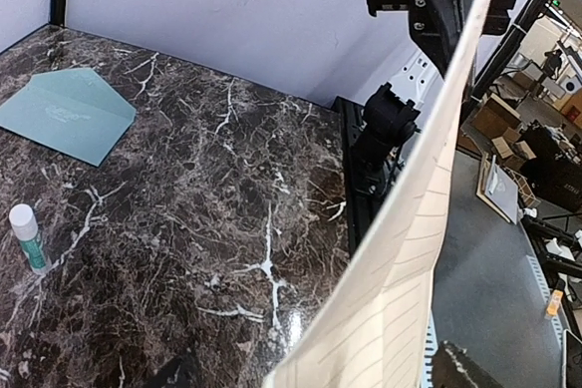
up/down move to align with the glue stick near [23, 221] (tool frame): down by 2.8 centimeters
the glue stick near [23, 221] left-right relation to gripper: left
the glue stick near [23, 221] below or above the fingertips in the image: above
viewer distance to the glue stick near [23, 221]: 21.3 centimeters
